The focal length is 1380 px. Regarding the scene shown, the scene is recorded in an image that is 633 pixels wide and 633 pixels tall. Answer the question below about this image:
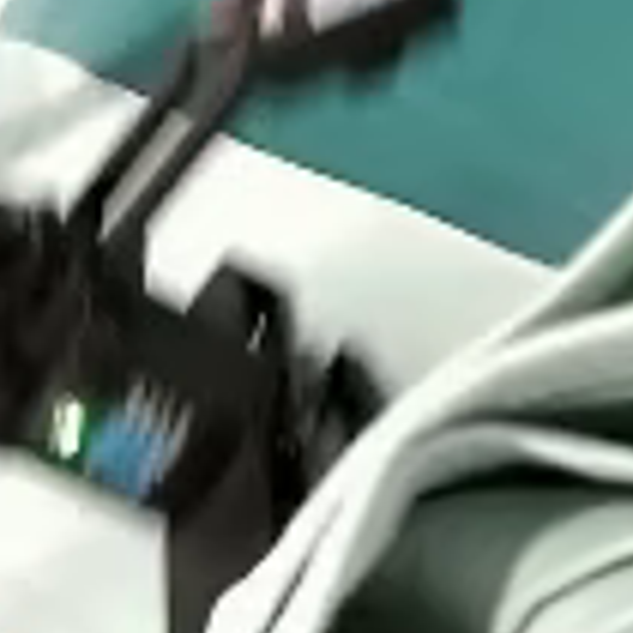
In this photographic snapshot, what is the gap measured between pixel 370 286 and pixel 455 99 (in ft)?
0.241

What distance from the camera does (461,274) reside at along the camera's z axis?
0.492 metres

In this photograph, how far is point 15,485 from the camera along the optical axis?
541mm

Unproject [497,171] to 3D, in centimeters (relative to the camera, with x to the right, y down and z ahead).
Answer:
(6.3, -5.0, 49.9)

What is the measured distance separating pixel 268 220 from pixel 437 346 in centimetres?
8.9

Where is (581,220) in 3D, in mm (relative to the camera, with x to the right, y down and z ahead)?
(88, -32, 481)

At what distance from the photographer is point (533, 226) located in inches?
19.21

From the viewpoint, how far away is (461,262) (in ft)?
1.619

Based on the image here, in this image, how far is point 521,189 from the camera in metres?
0.493

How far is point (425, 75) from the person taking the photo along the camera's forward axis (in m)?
0.523

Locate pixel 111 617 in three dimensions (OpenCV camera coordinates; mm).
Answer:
(-77, 113, 507)

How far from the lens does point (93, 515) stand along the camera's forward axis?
1.709ft

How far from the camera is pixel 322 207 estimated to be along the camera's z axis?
0.524m

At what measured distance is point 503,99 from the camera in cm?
50.6
